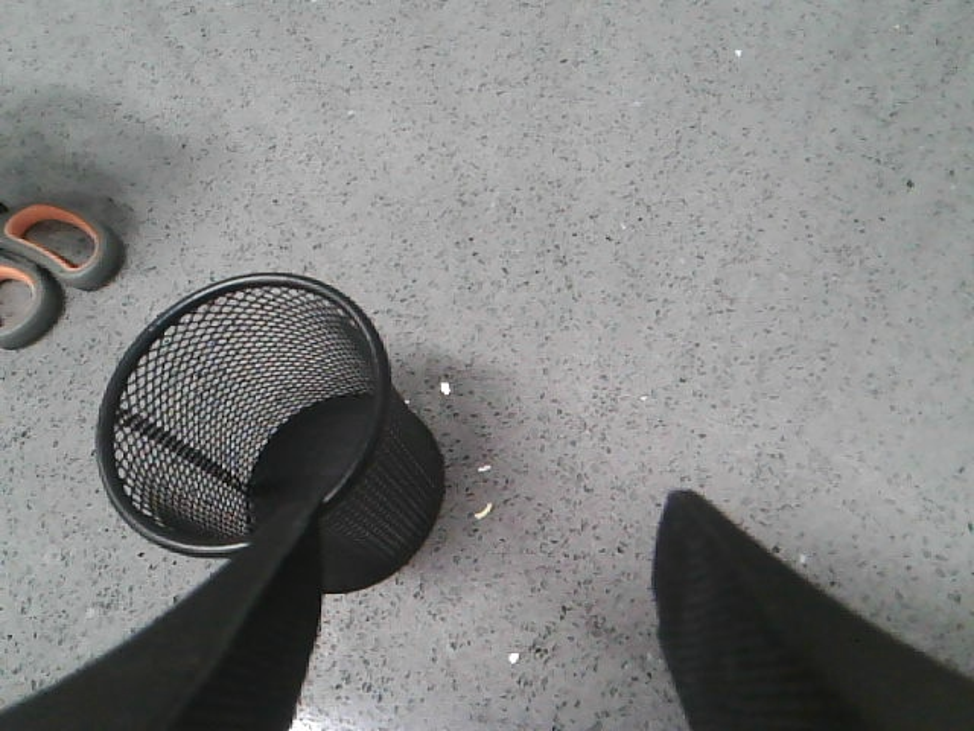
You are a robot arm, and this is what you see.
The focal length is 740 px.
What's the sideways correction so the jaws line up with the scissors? Left: 23.2 centimeters.
